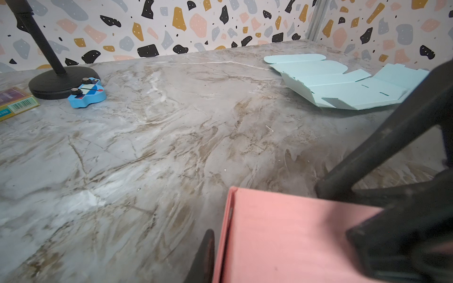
my fingertips and the flat light-blue box blank @ 343,85, less than 29 cm apart?
A: Yes B: No
B: No
